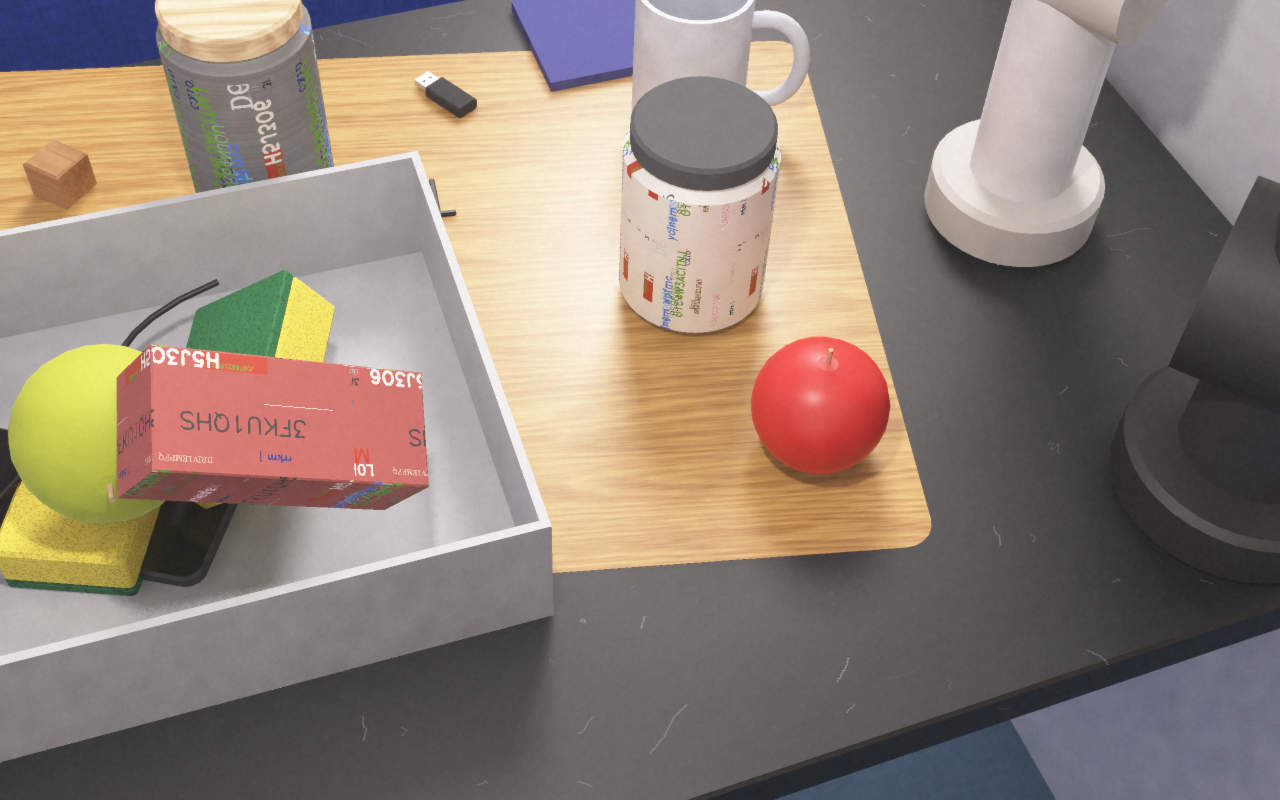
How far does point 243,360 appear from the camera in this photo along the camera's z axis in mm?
651

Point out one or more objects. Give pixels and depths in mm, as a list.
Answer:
- jar (244, 89): 787 mm

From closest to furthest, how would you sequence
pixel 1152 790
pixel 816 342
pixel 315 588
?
pixel 315 588 → pixel 816 342 → pixel 1152 790

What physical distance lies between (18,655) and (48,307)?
0.853 ft

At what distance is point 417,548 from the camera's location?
757 mm

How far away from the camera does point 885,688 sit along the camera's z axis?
2.361 feet

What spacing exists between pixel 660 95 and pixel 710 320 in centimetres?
12.7

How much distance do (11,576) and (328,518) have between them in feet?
0.49

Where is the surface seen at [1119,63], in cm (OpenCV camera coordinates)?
(31.6, -22.2, 101.0)

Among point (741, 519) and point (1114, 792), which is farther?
point (1114, 792)

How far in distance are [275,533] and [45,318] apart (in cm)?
19.6

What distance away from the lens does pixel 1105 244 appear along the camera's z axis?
0.92 meters

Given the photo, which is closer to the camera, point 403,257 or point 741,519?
point 741,519

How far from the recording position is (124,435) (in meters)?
0.65

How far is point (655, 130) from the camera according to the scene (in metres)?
0.78

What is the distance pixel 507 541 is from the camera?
26.73 inches

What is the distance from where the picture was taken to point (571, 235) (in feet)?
2.97

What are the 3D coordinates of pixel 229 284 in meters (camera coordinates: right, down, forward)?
(-0.230, -0.065, 0.859)
